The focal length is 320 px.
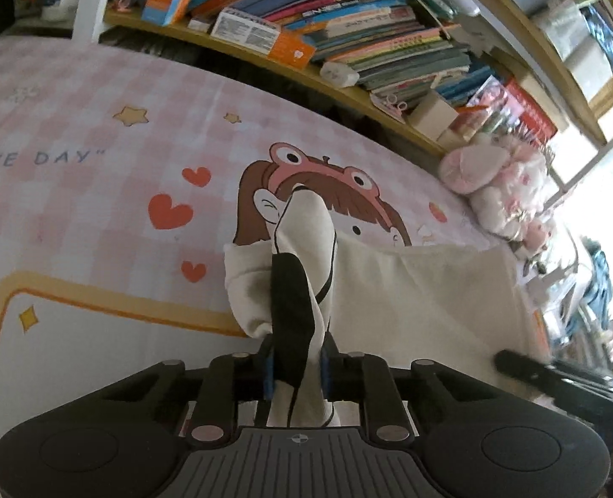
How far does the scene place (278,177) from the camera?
294 millimetres

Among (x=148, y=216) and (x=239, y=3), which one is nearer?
(x=148, y=216)

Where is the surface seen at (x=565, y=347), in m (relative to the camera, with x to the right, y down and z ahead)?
(0.480, 0.173, 0.416)

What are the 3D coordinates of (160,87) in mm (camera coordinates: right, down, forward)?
(-161, -184, 295)

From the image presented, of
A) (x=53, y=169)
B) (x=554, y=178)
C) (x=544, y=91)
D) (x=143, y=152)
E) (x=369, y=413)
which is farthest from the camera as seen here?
(x=554, y=178)

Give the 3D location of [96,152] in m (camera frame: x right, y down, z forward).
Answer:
(-0.169, -0.080, 0.207)

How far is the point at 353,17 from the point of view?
0.388 m

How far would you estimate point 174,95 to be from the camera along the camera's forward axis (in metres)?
0.296

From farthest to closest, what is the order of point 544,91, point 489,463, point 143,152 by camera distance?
1. point 544,91
2. point 143,152
3. point 489,463

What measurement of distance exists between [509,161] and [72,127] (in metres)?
0.607

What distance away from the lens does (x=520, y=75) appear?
434 mm

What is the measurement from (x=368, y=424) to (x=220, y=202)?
0.211m

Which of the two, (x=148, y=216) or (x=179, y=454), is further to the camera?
(x=148, y=216)

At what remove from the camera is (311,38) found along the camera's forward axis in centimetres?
41.9

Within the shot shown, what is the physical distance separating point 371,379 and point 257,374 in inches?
1.32

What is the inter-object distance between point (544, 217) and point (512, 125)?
0.813 feet

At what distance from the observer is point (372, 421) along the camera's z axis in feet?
0.202

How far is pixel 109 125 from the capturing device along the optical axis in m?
0.229

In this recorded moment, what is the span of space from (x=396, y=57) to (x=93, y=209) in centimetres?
48.4

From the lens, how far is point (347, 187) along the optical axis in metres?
0.344

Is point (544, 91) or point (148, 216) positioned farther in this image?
point (544, 91)

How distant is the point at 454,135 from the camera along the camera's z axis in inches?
19.69

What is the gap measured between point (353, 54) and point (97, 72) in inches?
14.62
